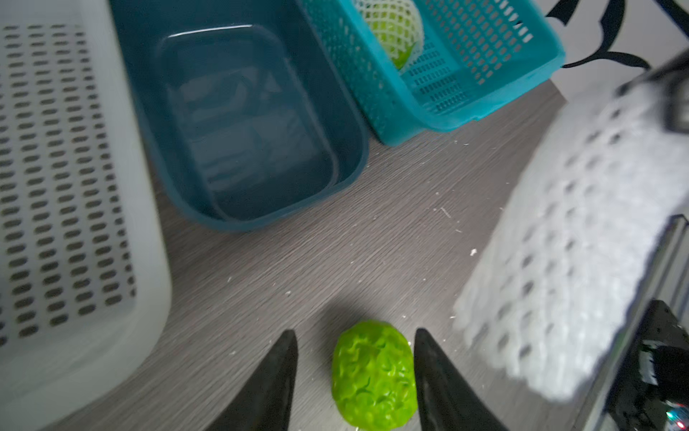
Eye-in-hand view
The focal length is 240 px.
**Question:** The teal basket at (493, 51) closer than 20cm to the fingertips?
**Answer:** No

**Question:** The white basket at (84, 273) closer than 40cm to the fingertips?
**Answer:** Yes

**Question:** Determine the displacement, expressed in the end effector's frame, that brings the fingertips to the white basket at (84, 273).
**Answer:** Left: 20.5cm; down: 3.8cm; forward: 8.2cm

